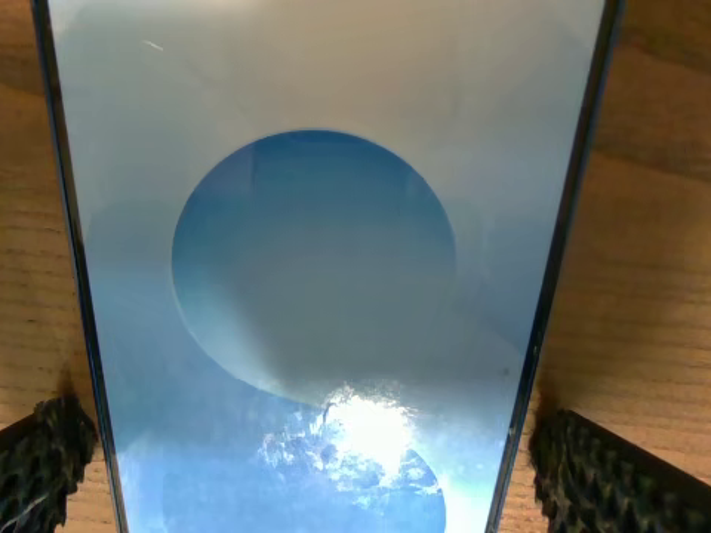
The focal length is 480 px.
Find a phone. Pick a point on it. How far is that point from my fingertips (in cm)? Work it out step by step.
Where the fingertips would meet: pixel (304, 437), depth ≈ 9.5 cm
Phone: pixel (320, 148), depth ≈ 6.8 cm
Forward = object depth - fingertip depth = 6.8 - 9.5 = -2.7 cm
Right of the fingertips ≈ 0.3 cm
Down from the fingertips ≈ -5.0 cm
Total distance = √(forward² + right² + down²) = √((-2.7)² + 0.3² + (-5.0)²) = 5.7 cm
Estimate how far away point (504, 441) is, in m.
0.09
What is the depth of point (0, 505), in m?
0.08
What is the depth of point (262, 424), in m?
0.09
